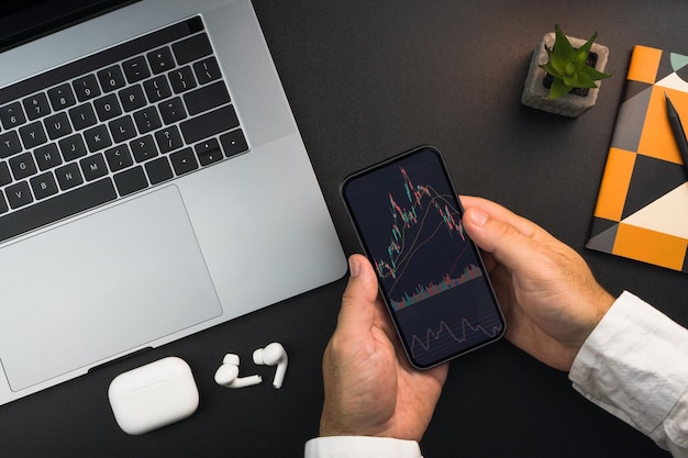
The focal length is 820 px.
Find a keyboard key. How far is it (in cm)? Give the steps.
Position in the image: (209, 124)
Opposite edges: (182, 134), (235, 114)
Span in pixels = sqrt((235 - 182)**2 + (134 - 114)**2) = 57 px
Physical span ~ 3.8 cm
Depth = focal length * physical span / span in pixels = 820 * 3.8 / 57 = 54.7 cm
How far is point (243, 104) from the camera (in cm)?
55.9
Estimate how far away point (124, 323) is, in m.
0.569
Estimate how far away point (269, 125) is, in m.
0.558
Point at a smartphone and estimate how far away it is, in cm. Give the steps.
Position in the image: (424, 256)
Opposite edges: (385, 162), (462, 353)
Span in pixels = sqrt((462 - 385)**2 + (353 - 162)**2) = 206 px
Physical span ~ 13.9 cm
Depth = focal length * physical span / span in pixels = 820 * 13.9 / 206 = 55.3 cm
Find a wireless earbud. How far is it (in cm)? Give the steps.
Position in the image: (232, 373)
Opposite edges: (220, 367), (257, 383)
Span in pixels = sqrt((257 - 220)**2 + (383 - 367)**2) = 40 px
Physical span ~ 2.9 cm
Depth = focal length * physical span / span in pixels = 820 * 2.9 / 40 = 59.5 cm
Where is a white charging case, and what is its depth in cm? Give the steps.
Position in the image: (153, 395)
Opposite edges: (112, 411), (193, 380)
Span in pixels = sqrt((193 - 112)**2 + (411 - 380)**2) = 87 px
Physical span ~ 6.1 cm
Depth = focal length * physical span / span in pixels = 820 * 6.1 / 87 = 57.5 cm
